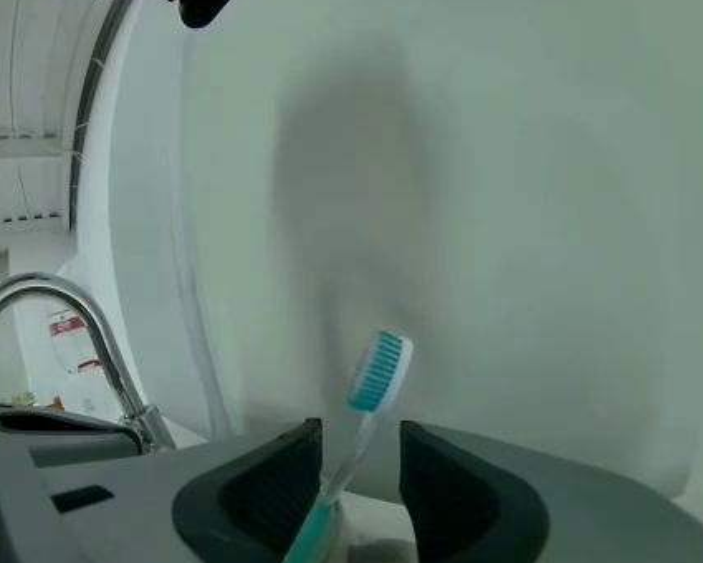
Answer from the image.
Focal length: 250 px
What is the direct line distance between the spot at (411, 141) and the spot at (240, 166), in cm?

26

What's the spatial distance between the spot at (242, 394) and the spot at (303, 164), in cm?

40

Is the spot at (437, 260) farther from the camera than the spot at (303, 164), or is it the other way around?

spot at (303, 164)

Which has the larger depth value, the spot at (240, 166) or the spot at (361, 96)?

spot at (240, 166)

